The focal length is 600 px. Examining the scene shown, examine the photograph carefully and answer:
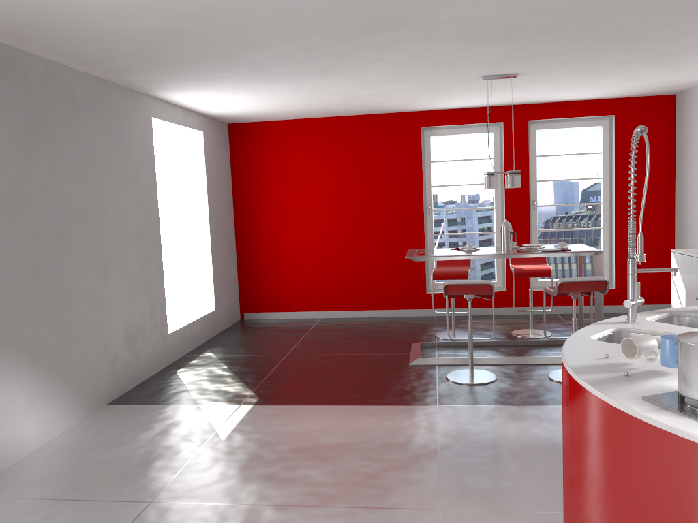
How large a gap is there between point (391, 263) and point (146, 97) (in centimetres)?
360

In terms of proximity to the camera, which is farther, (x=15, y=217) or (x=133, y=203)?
(x=133, y=203)

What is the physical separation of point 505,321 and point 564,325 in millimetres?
698

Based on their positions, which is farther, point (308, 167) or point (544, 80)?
point (308, 167)

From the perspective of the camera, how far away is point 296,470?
11.4 ft

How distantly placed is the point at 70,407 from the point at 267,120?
4548 millimetres

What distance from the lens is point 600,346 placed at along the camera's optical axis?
8.18ft

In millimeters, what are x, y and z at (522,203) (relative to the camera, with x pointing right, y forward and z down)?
(2148, 7485, -722)

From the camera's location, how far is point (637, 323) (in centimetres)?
289

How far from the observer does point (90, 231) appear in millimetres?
4653

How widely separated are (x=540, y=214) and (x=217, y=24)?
204 inches

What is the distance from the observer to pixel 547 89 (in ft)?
21.0

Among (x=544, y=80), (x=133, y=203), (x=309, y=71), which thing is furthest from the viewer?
(x=544, y=80)

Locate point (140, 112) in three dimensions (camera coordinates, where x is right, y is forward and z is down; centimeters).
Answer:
(-190, 551, -136)

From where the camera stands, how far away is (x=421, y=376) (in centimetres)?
516

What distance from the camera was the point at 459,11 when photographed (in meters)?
3.54

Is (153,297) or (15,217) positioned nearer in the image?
(15,217)

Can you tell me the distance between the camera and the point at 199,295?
23.7 feet

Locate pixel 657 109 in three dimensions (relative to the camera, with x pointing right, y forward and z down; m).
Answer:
(3.66, 7.16, -1.80)

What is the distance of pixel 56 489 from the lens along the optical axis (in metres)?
3.37

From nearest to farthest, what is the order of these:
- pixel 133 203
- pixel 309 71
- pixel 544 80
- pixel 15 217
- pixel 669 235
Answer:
1. pixel 15 217
2. pixel 309 71
3. pixel 133 203
4. pixel 544 80
5. pixel 669 235

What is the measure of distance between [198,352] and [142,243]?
1489 mm

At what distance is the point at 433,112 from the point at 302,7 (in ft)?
14.4
